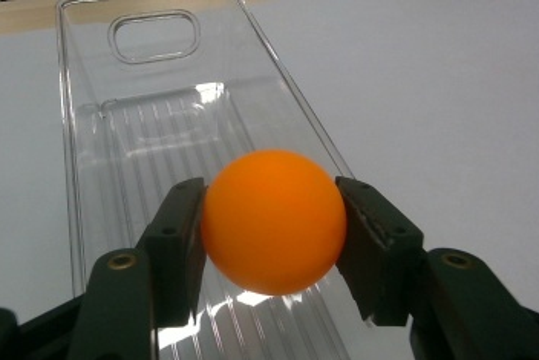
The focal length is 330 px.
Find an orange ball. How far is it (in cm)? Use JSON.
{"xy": [274, 210], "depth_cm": 7.2}
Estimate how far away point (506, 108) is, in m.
0.261
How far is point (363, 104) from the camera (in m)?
0.254
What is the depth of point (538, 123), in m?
0.253
